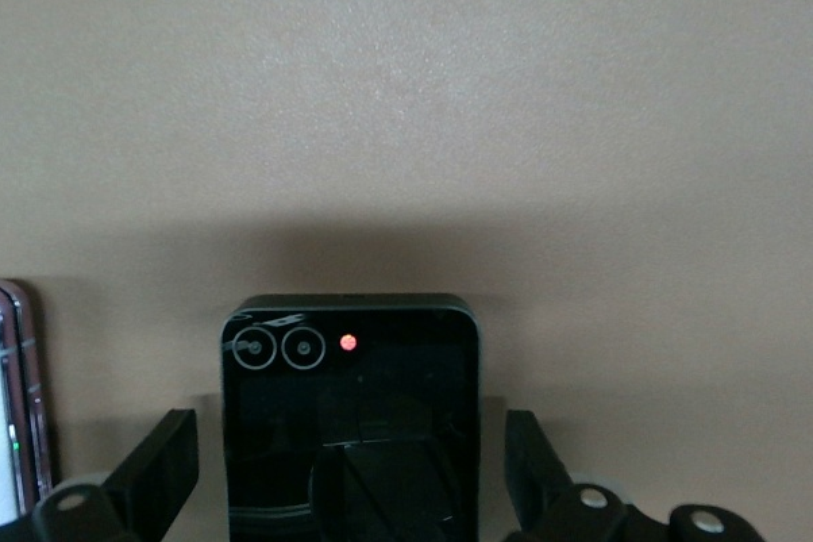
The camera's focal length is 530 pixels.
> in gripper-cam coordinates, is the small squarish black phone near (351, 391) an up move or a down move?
up
